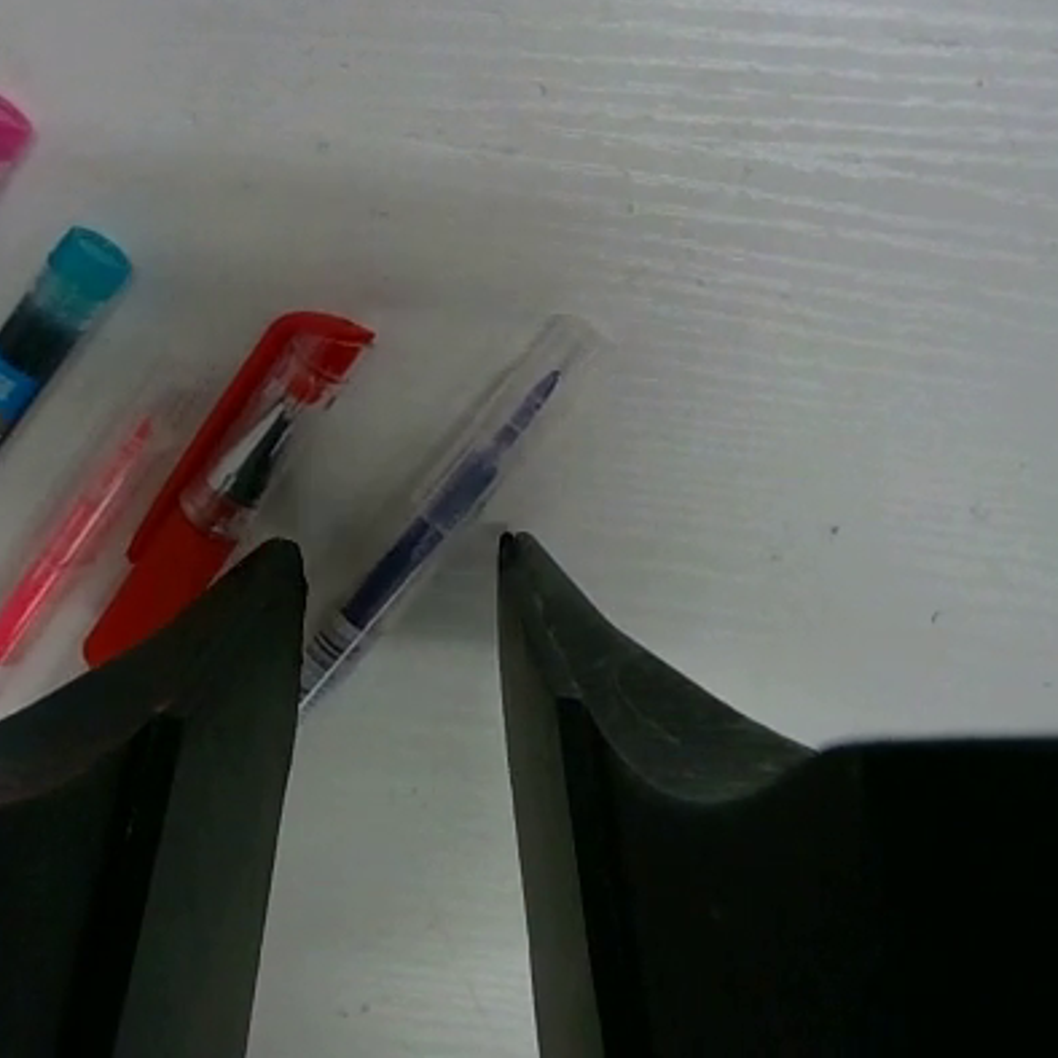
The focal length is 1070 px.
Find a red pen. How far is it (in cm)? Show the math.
Pixel: (304, 358)
Edges: (179, 464), (253, 513)
Apparent size = sqrt((253 - 179)^2 + (513 - 464)^2) = 89 px
True size: about 1.2 cm
Depth = focal length * true size / apparent size = 1070 * 1.2 / 89 = 14.4 cm
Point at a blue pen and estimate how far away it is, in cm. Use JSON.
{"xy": [89, 267], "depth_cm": 13.6}
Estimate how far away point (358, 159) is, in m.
0.13
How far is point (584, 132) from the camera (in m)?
0.13
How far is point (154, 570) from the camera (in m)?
0.15
